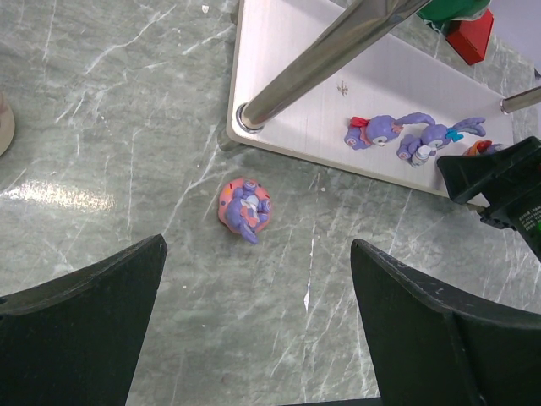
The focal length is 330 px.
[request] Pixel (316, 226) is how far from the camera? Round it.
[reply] Roughly 42 cm.
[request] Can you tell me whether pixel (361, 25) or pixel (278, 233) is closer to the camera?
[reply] Pixel (361, 25) is closer.
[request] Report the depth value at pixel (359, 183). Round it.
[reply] Roughly 46 cm from the viewpoint.
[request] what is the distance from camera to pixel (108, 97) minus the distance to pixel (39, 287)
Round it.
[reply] by 23 cm
